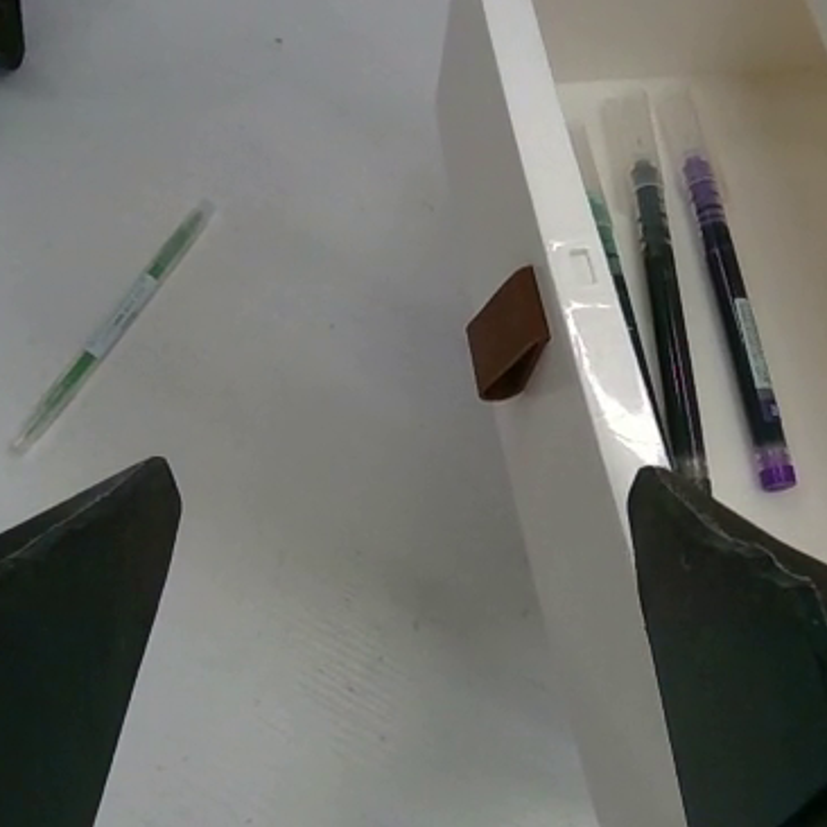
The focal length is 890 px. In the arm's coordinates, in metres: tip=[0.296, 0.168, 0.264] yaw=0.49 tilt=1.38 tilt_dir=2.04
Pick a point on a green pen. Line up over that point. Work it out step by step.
Green pen: pixel (105, 340)
Where the gripper would land: (350, 705)
Offset right in the picture ≈ -0.126 m
Offset up in the picture ≈ 0.160 m
Picture right, in the arm's axes = (cos(yaw), sin(yaw)) = (cos(0.49), sin(0.49)) = (0.882, 0.471)
Picture up, in the arm's axes = (-sin(yaw), cos(yaw)) = (-0.471, 0.882)
Move = offset right · picture right + offset up · picture up = -0.126 · (0.882, 0.471) + 0.160 · (-0.471, 0.882) = (-0.186, 0.082) m
Target = tip + move = (0.296, 0.168) + (-0.186, 0.082) = (0.110, 0.250) m
Length of the move = √((-0.186)² + 0.082²) = 0.203 m
Lined up already (within 0.02 m)? 0.203 ≥ 0.02, so no
